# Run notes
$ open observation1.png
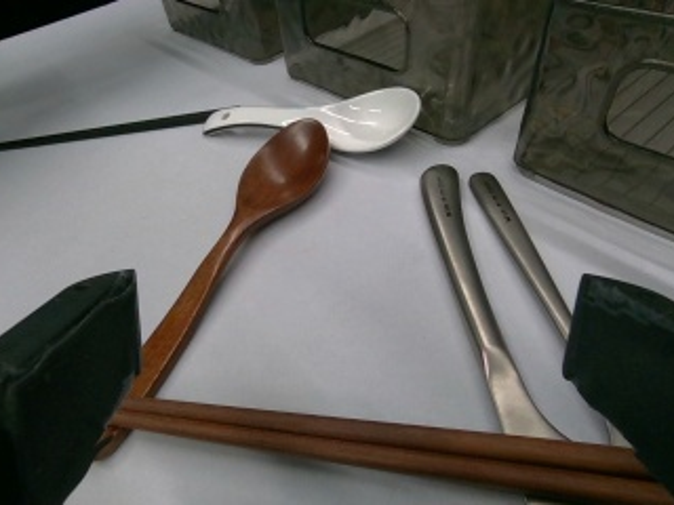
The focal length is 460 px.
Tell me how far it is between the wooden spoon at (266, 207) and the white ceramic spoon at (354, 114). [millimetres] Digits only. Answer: 78
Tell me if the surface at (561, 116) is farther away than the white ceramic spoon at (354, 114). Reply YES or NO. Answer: NO.
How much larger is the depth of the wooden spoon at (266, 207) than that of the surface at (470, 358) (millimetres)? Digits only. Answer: 49
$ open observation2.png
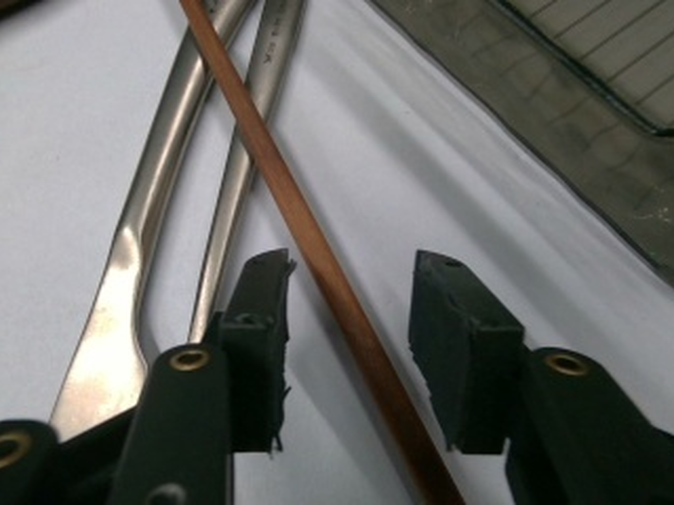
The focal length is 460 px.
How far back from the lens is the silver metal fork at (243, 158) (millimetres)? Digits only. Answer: 128
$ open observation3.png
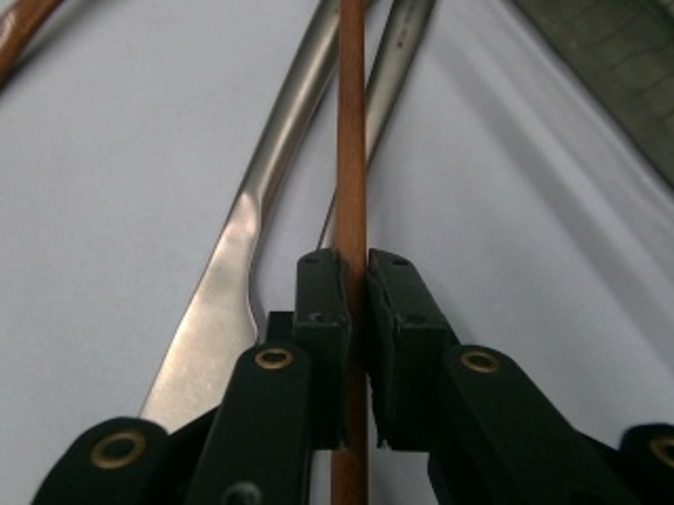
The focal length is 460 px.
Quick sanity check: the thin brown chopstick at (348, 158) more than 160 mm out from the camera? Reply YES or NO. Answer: NO.
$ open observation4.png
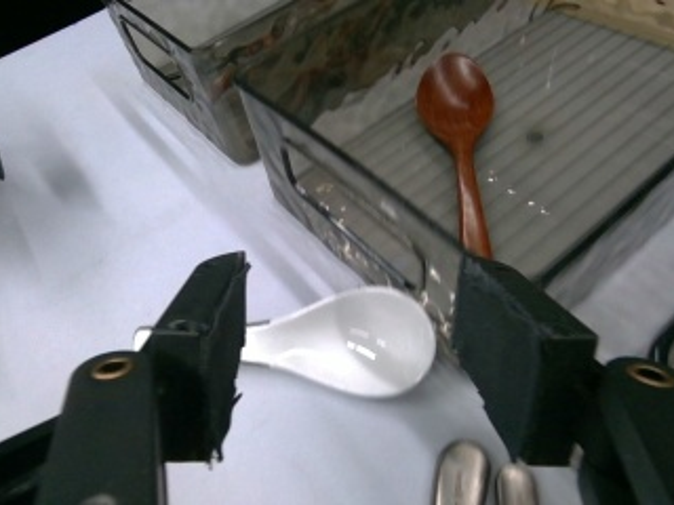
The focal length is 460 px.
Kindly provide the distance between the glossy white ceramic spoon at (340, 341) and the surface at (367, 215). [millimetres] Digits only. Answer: 56
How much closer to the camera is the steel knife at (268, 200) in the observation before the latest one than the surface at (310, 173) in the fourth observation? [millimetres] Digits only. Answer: 60
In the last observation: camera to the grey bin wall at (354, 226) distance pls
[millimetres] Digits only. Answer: 186
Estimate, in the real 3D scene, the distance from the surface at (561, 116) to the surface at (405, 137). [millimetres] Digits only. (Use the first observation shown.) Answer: 82
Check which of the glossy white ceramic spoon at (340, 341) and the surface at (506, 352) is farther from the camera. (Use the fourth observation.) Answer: glossy white ceramic spoon at (340, 341)
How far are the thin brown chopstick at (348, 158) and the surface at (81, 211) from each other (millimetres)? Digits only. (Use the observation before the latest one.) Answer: 80
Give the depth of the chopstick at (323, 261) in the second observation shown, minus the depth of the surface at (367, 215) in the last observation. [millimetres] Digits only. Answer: -56
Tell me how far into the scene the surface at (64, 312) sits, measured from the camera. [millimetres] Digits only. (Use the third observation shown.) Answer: 118
